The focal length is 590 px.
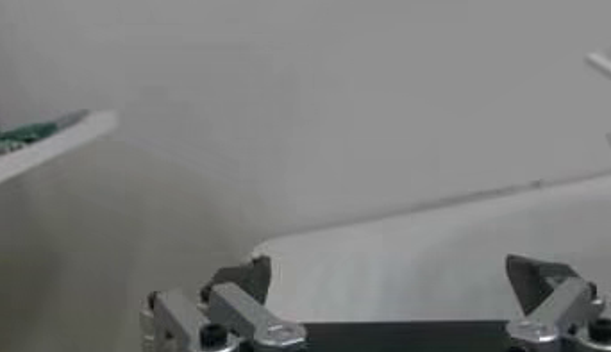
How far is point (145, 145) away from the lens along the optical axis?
0.770m

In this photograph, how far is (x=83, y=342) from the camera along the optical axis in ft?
2.927

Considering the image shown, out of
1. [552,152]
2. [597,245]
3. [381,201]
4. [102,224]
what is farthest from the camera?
[102,224]

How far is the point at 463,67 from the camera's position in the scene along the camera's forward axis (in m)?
0.650

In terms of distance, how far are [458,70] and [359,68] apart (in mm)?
114

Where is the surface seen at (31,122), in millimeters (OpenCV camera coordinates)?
(-354, -71, 792)

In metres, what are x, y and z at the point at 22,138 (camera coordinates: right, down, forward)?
(-0.249, -0.034, 0.541)

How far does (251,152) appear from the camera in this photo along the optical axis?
740mm

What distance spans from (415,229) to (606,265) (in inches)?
8.63

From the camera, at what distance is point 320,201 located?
0.740m

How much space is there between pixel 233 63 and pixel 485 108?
0.303 m

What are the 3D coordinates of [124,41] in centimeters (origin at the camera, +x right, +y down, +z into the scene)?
(-22.1, -16.5, 73.2)

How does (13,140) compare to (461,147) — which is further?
(461,147)

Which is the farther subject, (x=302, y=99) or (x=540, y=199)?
(x=302, y=99)

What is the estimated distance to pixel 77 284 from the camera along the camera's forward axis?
86.2cm

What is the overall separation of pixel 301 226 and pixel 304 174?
0.069 m

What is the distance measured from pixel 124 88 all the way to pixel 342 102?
0.907ft

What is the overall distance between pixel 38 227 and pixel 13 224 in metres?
0.038

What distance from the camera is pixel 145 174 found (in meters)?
0.782

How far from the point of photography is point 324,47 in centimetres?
67.8

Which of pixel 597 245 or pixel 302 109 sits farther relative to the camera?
pixel 302 109

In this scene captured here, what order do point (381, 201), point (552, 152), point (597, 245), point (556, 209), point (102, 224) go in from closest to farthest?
1. point (597, 245)
2. point (556, 209)
3. point (552, 152)
4. point (381, 201)
5. point (102, 224)

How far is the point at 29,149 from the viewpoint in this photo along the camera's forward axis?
52.6 centimetres
